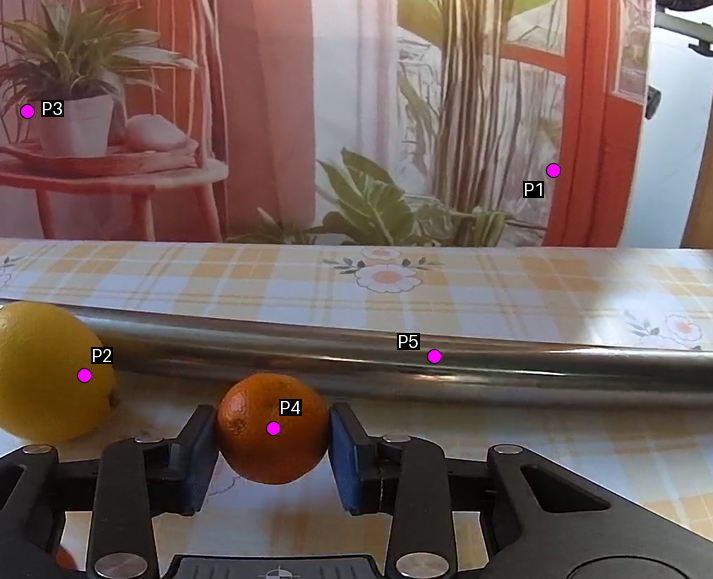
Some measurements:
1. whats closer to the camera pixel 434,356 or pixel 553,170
pixel 434,356
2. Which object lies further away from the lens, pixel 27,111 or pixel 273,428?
pixel 27,111
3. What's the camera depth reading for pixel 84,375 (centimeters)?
16 centimetres
